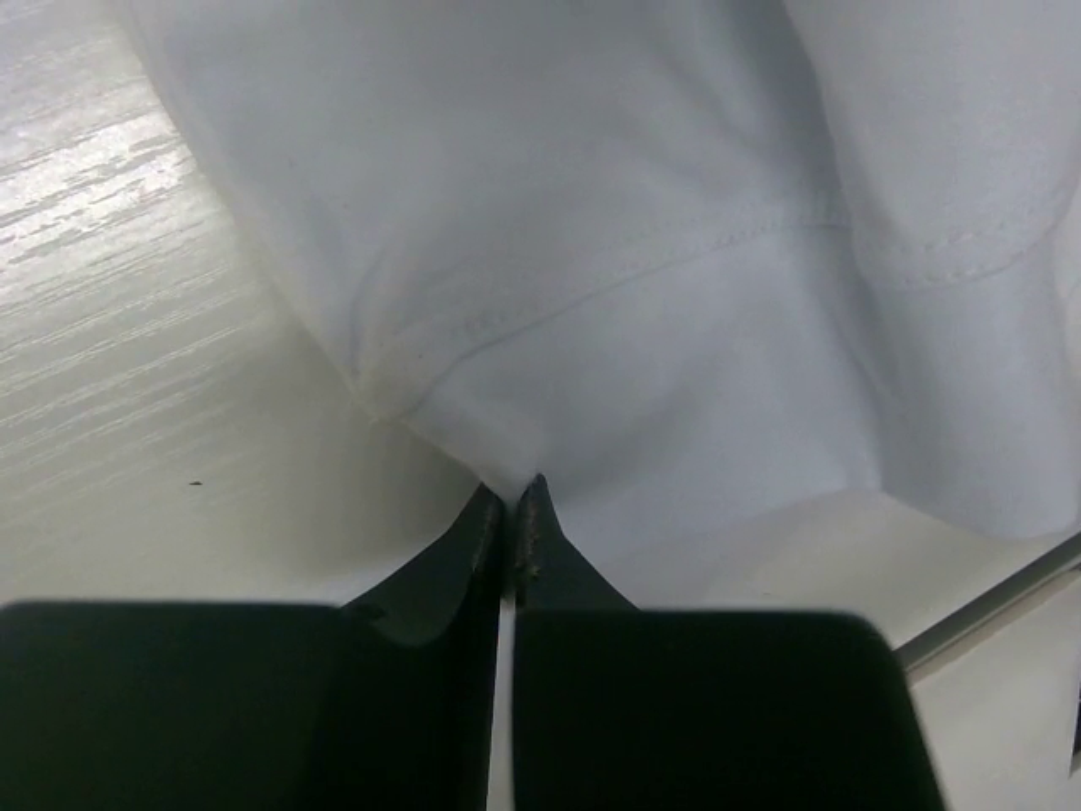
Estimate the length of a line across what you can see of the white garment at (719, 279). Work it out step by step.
Physical size: about 14.1 cm
Edges: (277, 279), (1061, 279)
Size in the image = 1061 - 277 = 784 px
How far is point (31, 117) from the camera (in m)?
0.101
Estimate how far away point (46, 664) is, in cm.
3.2
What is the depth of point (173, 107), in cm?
10.6
